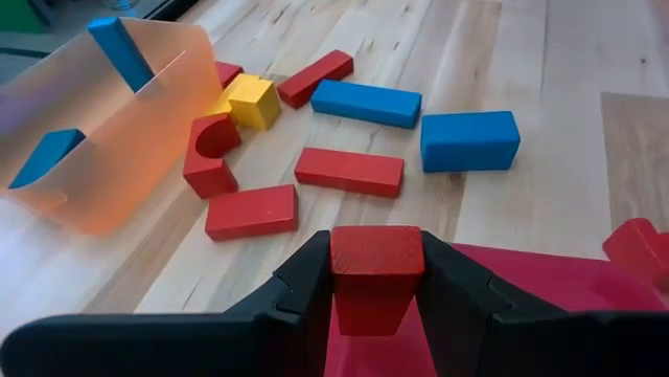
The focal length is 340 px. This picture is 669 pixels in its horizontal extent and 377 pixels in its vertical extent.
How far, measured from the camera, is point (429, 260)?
0.278ft

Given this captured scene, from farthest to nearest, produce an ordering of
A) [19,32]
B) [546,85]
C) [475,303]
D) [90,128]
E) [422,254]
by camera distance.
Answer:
1. [19,32]
2. [90,128]
3. [546,85]
4. [422,254]
5. [475,303]

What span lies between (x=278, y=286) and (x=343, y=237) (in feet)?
0.092

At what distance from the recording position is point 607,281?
0.575 feet

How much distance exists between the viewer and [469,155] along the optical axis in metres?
0.229

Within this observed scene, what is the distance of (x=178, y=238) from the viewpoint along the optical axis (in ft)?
0.779

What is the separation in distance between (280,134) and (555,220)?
8.38 inches

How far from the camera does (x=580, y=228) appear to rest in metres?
0.206

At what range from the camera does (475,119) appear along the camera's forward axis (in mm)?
232

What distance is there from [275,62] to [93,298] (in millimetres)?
267

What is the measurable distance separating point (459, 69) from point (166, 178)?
27.7 centimetres

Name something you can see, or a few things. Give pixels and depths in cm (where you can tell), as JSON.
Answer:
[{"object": "flat red rectangular block", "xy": [377, 274], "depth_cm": 8.8}, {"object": "red arch block", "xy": [212, 154]}]

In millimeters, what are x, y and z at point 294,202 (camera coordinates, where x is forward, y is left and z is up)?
(229, 29, -7)

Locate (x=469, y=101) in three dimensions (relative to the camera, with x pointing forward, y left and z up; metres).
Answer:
(0.287, -0.113, 0.077)

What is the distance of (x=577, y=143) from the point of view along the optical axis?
0.804 ft

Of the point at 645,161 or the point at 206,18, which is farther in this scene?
the point at 206,18

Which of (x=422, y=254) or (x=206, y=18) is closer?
(x=422, y=254)

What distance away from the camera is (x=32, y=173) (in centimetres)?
24.9
